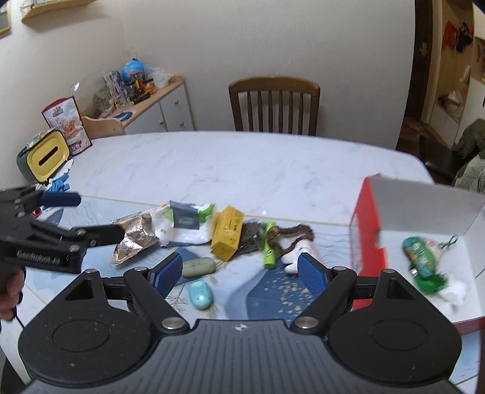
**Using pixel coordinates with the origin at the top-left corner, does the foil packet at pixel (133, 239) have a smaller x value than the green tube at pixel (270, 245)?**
yes

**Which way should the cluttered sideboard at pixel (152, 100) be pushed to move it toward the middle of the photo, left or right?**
right

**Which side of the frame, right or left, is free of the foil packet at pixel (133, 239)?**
right

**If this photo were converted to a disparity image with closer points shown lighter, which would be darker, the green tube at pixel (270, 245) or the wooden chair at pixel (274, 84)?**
the wooden chair

